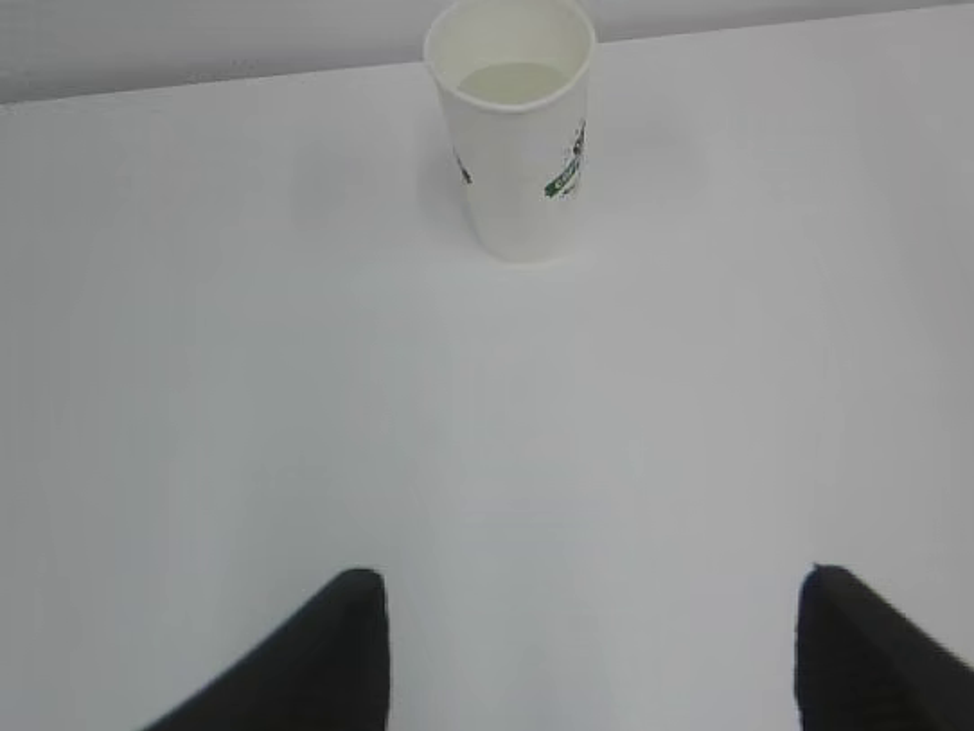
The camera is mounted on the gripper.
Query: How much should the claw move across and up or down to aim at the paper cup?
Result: left by 3.8 centimeters, up by 7.2 centimeters
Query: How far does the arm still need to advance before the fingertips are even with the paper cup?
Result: 38.2 centimeters
